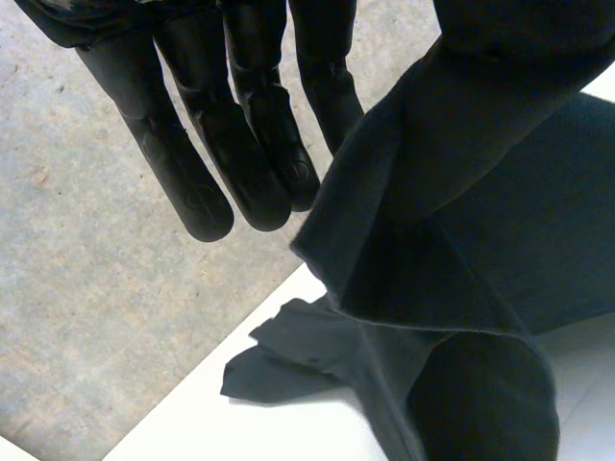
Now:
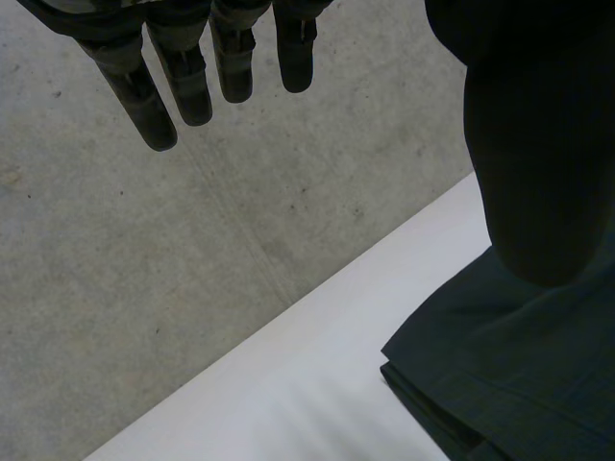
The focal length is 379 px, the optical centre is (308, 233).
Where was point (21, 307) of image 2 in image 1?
[77, 292]
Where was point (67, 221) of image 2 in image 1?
[99, 210]
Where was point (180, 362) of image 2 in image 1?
[221, 318]
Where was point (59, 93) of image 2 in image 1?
[62, 88]
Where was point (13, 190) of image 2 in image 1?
[44, 189]
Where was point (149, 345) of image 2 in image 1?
[192, 307]
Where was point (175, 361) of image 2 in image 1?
[217, 317]
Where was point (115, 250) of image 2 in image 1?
[147, 229]
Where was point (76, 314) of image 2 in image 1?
[125, 291]
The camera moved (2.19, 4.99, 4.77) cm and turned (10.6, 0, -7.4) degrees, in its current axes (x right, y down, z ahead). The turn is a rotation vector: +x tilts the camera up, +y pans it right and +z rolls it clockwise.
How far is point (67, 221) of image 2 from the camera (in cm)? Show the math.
In image 1: (99, 210)
Lens distortion: small
Without the rotation = (99, 210) rotated by (-10.6, 0, 7.4) degrees = (99, 253)
Disparity in x = 99 - 67 = 32 px
Pixels from centre = 99 - 308 = -209 px
Depth = (focal length · move right - pixels from centre · move ahead) / disparity = (379 · 2.19 - (-209) · 4.77) / 32 = (830.01 - (-996.93)) / 32 = 1826.94 / 32 = 57.1 cm
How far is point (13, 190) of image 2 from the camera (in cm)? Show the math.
In image 1: (44, 189)
Lens distortion: small
Without the rotation = (44, 189) rotated by (-10.6, 0, 7.4) degrees = (51, 226)
Disparity in x = 51 - 13 = 38 px
Pixels from centre = 51 - 308 = -257 px
Depth = (focal length · move right - pixels from centre · move ahead) / disparity = (379 · 2.19 - (-257) · 4.77) / 38 = (830.01 - (-1225.89)) / 38 = 2055.9 / 38 = 54.1 cm
